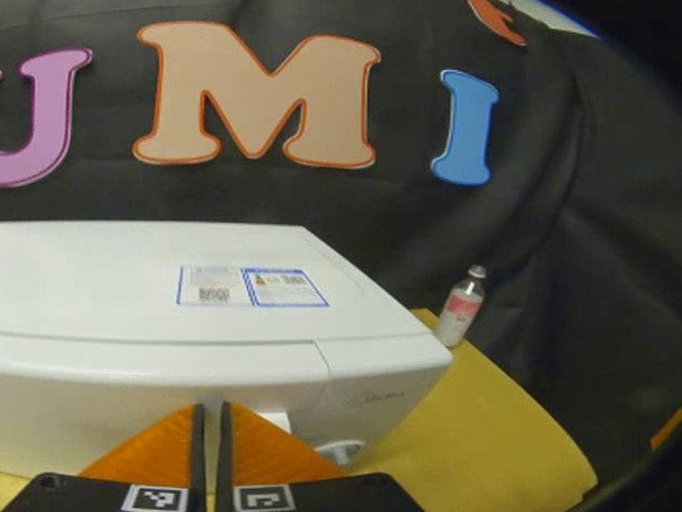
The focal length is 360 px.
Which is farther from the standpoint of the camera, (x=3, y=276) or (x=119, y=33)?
(x=119, y=33)

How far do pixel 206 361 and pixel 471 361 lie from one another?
563 millimetres

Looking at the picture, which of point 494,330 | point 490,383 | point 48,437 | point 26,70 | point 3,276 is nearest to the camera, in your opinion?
point 48,437

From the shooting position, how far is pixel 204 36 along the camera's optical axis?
37.2cm

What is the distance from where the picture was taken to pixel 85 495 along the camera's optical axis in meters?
0.05

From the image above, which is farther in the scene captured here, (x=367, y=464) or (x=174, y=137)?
(x=174, y=137)

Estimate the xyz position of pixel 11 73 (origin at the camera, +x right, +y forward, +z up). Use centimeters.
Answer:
(-45.1, 28.3, 34.8)

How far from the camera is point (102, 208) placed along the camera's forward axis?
42.8cm

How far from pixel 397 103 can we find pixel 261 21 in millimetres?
239

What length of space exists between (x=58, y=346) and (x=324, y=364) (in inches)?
4.72

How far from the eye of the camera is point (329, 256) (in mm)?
304

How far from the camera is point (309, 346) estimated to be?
0.528 ft

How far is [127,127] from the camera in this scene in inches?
15.37

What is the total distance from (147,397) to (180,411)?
0.02 metres

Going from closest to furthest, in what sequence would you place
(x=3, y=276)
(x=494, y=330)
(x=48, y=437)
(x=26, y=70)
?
1. (x=48, y=437)
2. (x=3, y=276)
3. (x=26, y=70)
4. (x=494, y=330)

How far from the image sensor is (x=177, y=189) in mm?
457

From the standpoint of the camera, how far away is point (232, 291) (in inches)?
7.88

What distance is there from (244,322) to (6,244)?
233mm

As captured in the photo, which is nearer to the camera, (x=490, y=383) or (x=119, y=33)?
(x=119, y=33)

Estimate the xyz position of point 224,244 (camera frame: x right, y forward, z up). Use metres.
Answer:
(-0.099, 0.286, 0.012)

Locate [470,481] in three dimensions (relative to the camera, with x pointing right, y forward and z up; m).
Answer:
(0.184, 0.310, -0.278)

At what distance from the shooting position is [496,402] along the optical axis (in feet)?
1.54

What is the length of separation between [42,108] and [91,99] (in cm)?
8.4
